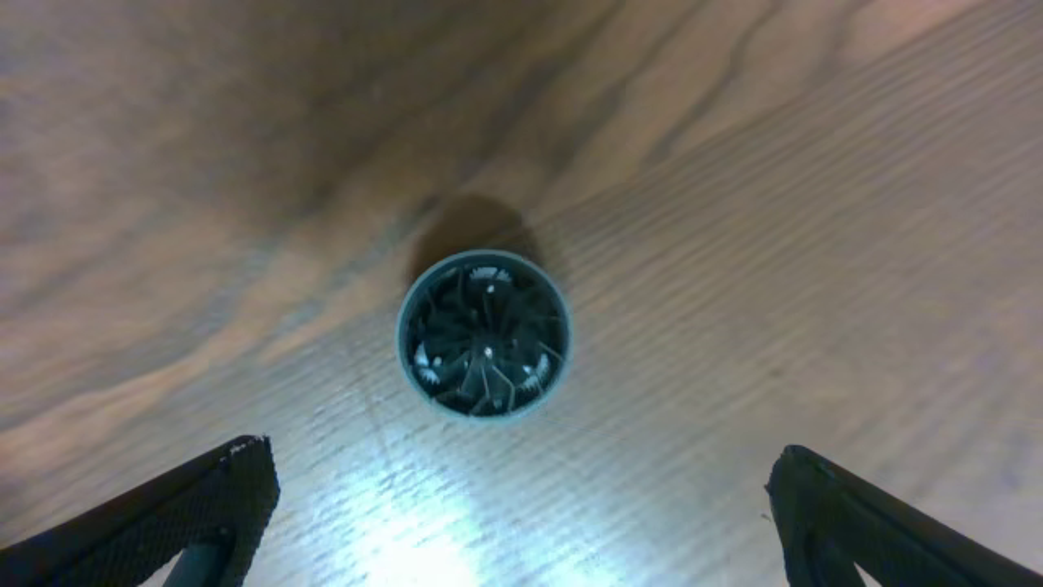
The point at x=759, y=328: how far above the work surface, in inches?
0.0

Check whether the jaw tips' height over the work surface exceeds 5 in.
no

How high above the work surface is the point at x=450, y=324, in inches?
0.9

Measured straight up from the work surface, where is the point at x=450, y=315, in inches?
0.9

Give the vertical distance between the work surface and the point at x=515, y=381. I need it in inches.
1.0

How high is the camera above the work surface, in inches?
6.7

